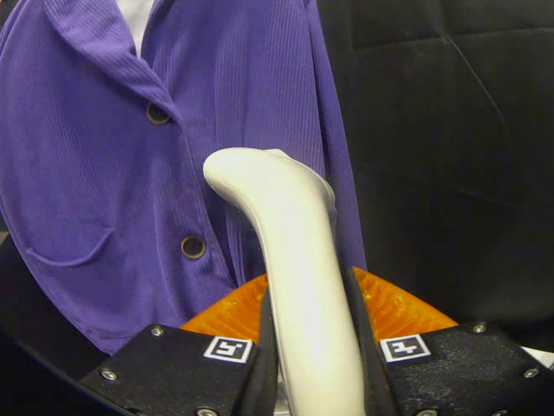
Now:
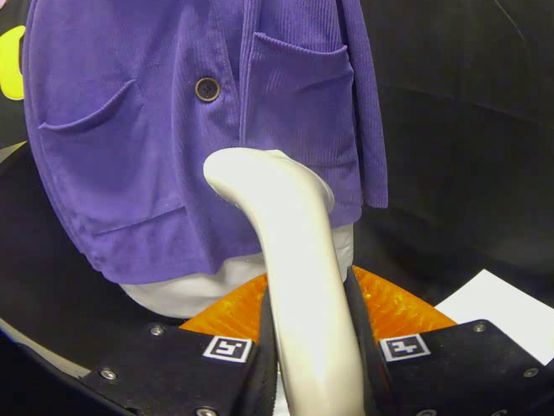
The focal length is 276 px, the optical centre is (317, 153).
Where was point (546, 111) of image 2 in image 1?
[525, 193]
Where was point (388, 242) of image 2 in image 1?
hidden
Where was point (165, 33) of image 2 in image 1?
[135, 183]
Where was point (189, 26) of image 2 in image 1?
[161, 181]
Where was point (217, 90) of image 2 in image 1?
[202, 251]
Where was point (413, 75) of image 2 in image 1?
[390, 156]
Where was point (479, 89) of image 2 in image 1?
[457, 173]
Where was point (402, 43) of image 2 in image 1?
[378, 122]
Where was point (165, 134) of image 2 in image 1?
[154, 285]
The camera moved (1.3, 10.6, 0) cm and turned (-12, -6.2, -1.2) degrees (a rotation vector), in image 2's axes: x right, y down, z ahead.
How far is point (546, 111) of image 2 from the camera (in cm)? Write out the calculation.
In image 1: (525, 193)
Lens distortion: too large to triangulate
Depth ~ 38.7 cm
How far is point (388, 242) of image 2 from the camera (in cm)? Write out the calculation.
In image 1: hidden, so can't triangulate
Depth ~ 91.0 cm
